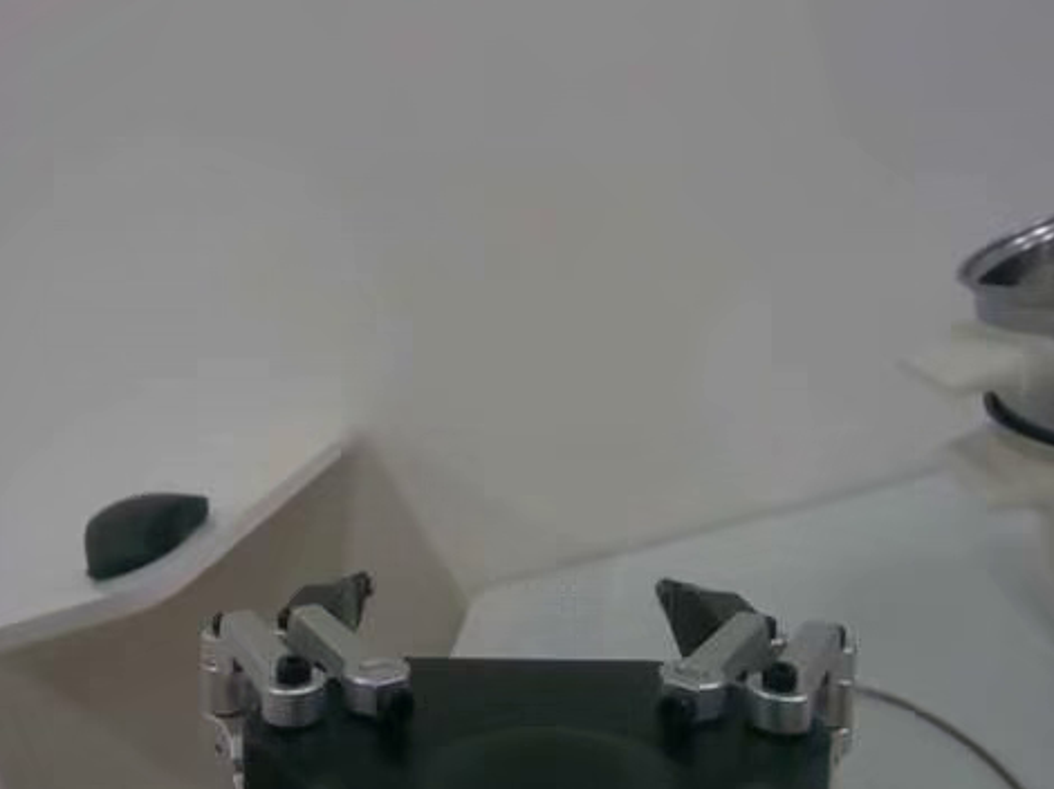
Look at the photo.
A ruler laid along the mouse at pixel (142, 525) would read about 85mm.
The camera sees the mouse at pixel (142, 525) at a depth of 481mm.
